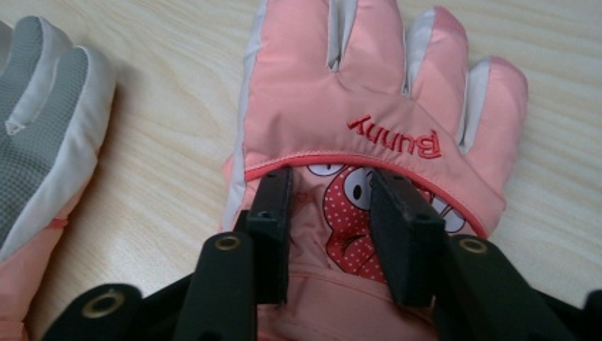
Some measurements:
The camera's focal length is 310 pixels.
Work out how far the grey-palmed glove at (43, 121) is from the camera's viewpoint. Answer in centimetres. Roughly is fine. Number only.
14
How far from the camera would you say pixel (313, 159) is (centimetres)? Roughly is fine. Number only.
10
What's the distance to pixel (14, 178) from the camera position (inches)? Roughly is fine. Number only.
5
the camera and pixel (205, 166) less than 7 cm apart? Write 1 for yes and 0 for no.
0
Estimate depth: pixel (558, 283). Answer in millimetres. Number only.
110
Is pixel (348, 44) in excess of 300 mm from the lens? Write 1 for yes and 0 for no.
0
